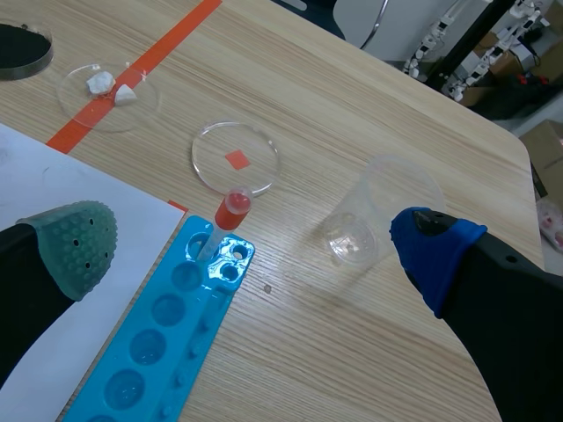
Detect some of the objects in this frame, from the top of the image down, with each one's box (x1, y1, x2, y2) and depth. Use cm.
- clear petri dish: [0, 16, 54, 81], 31.0 cm
- cardboard box: [473, 33, 524, 76], 164.0 cm
- clear petri dish: [57, 62, 160, 132], 31.5 cm
- white chunk: [87, 71, 115, 96], 31.7 cm
- white chunk: [114, 84, 137, 106], 32.3 cm
- cardboard box: [459, 86, 494, 107], 172.3 cm
- clear petri dish: [191, 121, 281, 197], 33.9 cm
- white paper sheet: [0, 124, 183, 422], 27.0 cm
- clear plastic cup: [323, 155, 445, 268], 28.6 cm
- test tube: [197, 186, 252, 260], 14.4 cm
- blue test tube rack: [63, 216, 254, 422], 17.6 cm

